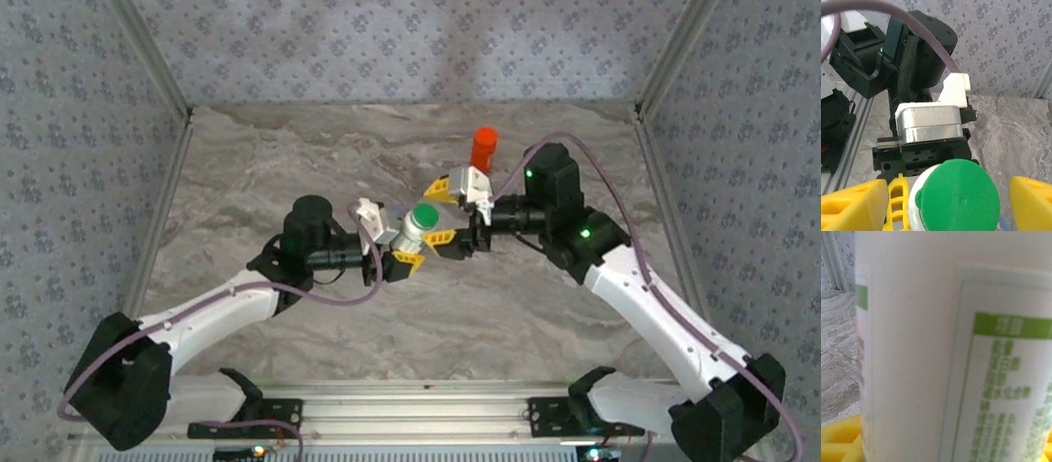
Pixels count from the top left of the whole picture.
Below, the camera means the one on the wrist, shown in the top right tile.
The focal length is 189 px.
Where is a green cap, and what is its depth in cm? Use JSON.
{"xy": [958, 197], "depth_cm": 9.2}
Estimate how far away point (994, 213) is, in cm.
9.2
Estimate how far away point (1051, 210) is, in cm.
6.1
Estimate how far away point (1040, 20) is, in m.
0.659
